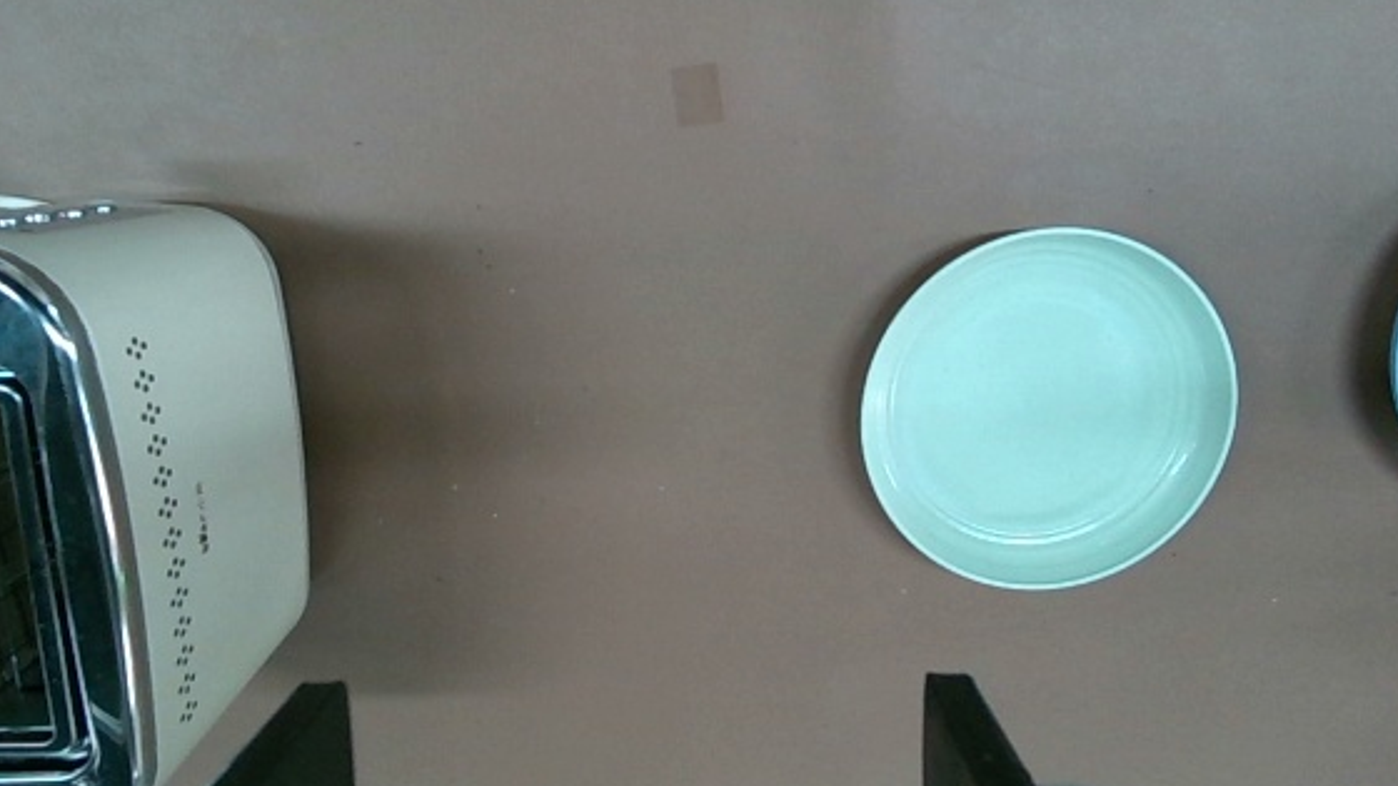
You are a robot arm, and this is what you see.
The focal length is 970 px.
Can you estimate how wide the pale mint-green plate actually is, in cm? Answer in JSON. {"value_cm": 20.0}
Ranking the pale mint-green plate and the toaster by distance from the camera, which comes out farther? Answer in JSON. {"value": "pale mint-green plate"}
